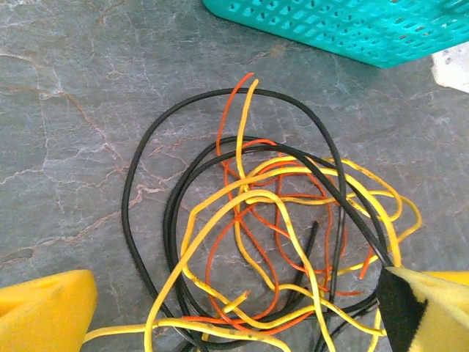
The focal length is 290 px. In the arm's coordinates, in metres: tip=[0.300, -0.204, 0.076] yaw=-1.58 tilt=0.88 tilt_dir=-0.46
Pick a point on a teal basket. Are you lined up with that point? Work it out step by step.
Teal basket: pixel (385, 33)
Going straight down, the gripper lands at: (181, 278)
Gap right in the image ≈ 0.131 m
Gap up in the image ≈ 0.168 m
Image right, in the arm's axes = (cos(yaw), sin(yaw)) = (cos(-1.58), sin(-1.58)) = (-0.009, -1.000)
Image up, in the arm's axes = (-sin(yaw), cos(yaw)) = (1.000, -0.009)
Move = gap right × image right + gap up × image up = 0.131 × (-0.009, -1.000) + 0.168 × (1.000, -0.009) = (0.167, -0.133) m
Goal = tip + move = (0.300, -0.204) + (0.167, -0.133) = (0.467, -0.337) m
Distance to move = √(0.167² + (-0.133)²) = 0.213 m
Lined up (within 0.02 m)? 0.213 ≥ 0.02, so no
